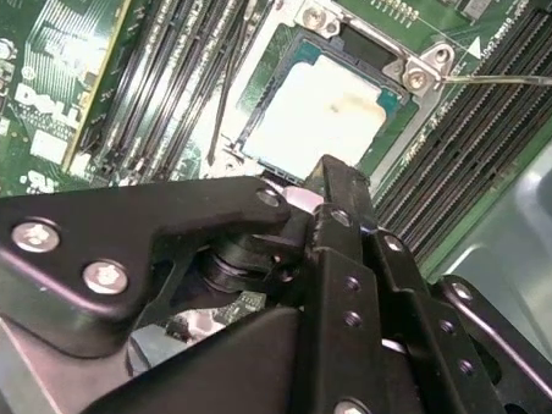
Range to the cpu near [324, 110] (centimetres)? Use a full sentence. Along the camera's viewing axis, the cpu near [324, 110] is 19.4 centimetres out.
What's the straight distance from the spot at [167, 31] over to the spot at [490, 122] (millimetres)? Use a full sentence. As the crow flies, the spot at [167, 31] to the spot at [490, 122] is 137 millimetres.
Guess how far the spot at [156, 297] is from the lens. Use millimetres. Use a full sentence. In this image, the depth of the spot at [156, 297] is roughly 97 millimetres.
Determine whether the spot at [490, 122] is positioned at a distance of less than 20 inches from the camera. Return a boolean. true
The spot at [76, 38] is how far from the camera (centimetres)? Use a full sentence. The estimated depth of the spot at [76, 38] from the camera is 19.3 centimetres.
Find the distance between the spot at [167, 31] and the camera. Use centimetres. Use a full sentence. The spot at [167, 31] is at a depth of 18.8 centimetres.
